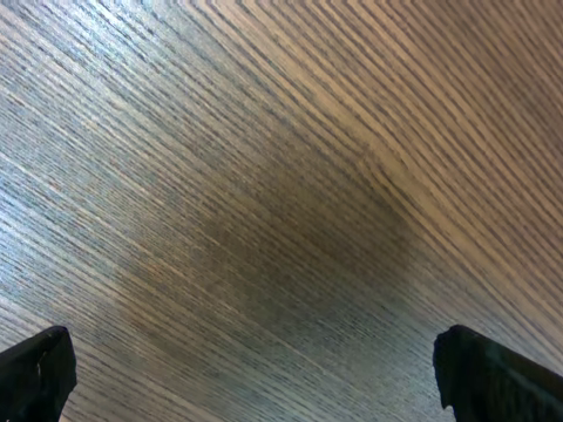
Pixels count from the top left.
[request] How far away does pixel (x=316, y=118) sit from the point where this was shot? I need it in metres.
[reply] 0.112 m
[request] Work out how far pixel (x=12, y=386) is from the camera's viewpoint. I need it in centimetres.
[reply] 7.0 cm
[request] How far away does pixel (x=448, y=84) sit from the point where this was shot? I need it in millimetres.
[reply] 118 mm
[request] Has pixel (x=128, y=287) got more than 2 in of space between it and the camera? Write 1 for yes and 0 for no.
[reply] 1
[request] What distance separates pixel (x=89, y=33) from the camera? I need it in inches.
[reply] 3.9 in
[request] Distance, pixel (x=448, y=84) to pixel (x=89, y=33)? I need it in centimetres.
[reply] 10.4 cm
